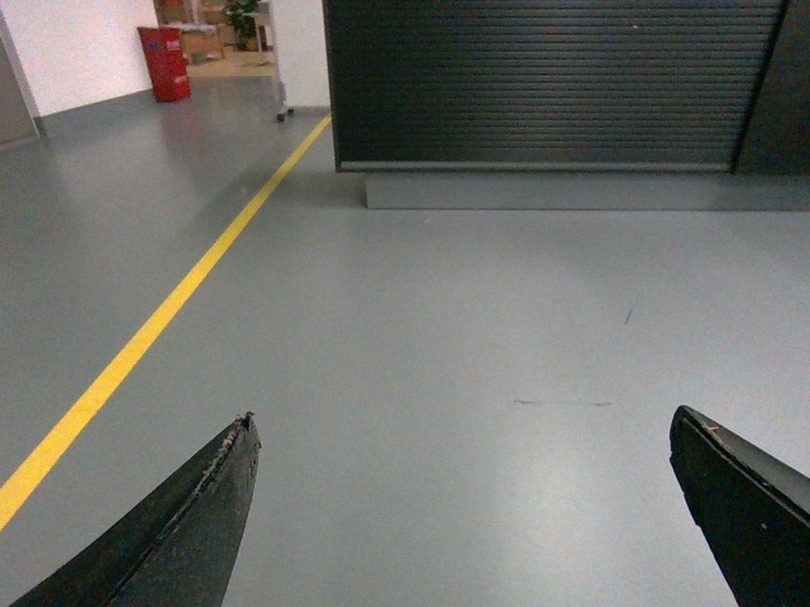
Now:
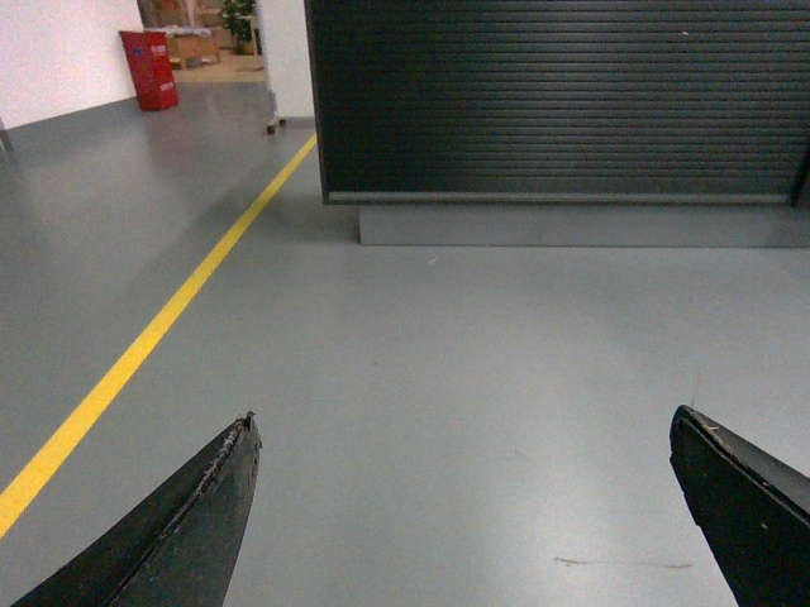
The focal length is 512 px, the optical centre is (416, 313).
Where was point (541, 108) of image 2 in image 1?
[522, 89]
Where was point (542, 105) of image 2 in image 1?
[523, 87]
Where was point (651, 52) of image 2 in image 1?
[614, 41]
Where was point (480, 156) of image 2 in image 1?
[471, 131]
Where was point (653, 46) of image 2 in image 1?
[616, 36]
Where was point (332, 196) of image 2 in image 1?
[343, 165]
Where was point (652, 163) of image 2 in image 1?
[618, 137]
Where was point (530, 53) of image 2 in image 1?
[513, 43]
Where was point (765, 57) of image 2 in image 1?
[709, 46]
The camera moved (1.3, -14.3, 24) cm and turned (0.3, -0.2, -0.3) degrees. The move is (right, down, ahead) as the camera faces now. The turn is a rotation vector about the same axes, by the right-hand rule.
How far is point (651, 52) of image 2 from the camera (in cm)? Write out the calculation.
Same point in image 1: (614, 41)
Lens distortion: small
Without the rotation = (614, 41) rotated by (-0.3, 0.2, 0.3) degrees = (617, 45)
Disparity in x = 617 - 651 = -34 px
Pixels from centre = 617 - 416 = 201 px
Depth = (focal length · move right - pixels from centre · move ahead) / disparity = (512 · 1.3 - 201 · 24) / (-34) = (665.6 - 4824) / (-34) = -4158.4 / (-34) = 122.3 cm
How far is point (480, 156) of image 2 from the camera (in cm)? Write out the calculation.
Same point in image 1: (471, 131)
Lens distortion: small
Without the rotation = (471, 131) rotated by (-0.3, 0.2, 0.3) degrees = (474, 134)
Disparity in y = 134 - 156 = -22 px
Pixels from centre = 134 - 313 = -179 px
Depth = (focal length · move down - pixels from centre · move ahead) / disparity = (512 · (-14.3) - (-179) · 24) / (-22) = (-7321.6 - (-4296)) / (-22) = -3025.6 / (-22) = 137.5 cm
